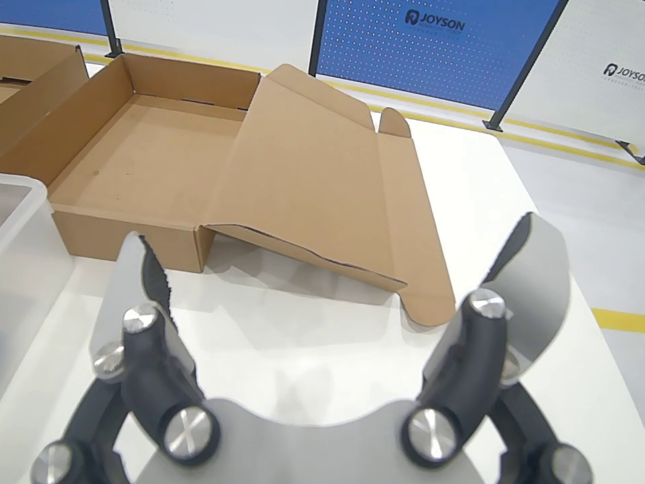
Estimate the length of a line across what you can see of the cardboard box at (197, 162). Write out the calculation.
Real size: about 47.9 cm
Endpoints: (31, 129), (430, 210)
Size in the image = sqrt((430 - 31)^2 + (210 - 129)^2) = 407 px
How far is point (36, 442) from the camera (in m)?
0.206
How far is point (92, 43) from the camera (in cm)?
235.8
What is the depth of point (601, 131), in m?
2.397
